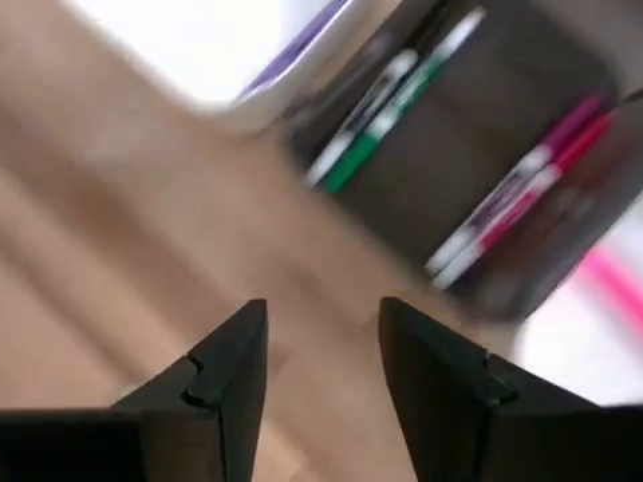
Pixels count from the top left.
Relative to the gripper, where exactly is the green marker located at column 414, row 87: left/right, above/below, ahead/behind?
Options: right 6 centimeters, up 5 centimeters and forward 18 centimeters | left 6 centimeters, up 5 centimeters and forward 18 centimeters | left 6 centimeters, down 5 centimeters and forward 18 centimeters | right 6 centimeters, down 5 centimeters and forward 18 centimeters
right 6 centimeters, up 5 centimeters and forward 18 centimeters
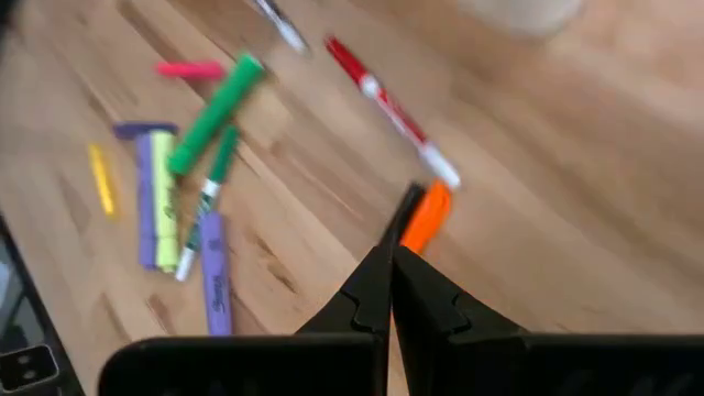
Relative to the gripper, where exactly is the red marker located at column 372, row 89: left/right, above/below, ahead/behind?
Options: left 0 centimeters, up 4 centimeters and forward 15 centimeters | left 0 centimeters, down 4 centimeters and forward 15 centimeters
left 0 centimeters, up 4 centimeters and forward 15 centimeters
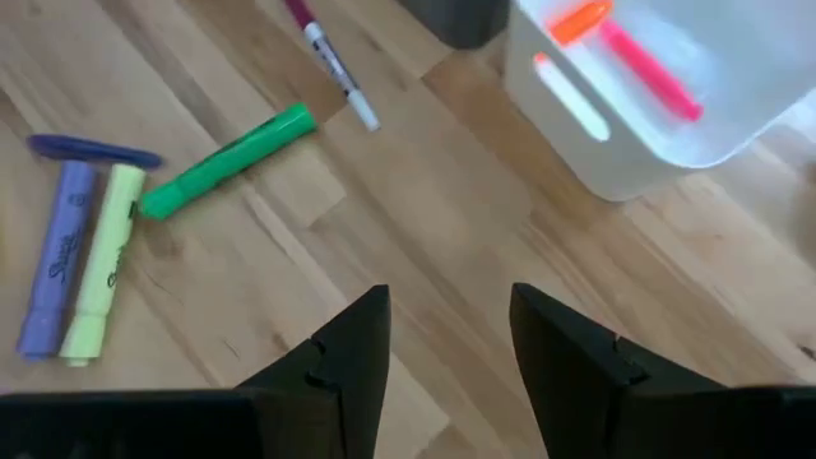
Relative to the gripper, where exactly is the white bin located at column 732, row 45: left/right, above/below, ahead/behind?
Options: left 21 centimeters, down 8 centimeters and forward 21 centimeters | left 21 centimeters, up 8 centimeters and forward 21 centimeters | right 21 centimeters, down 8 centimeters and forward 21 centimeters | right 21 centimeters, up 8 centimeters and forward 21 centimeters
right 21 centimeters, up 8 centimeters and forward 21 centimeters
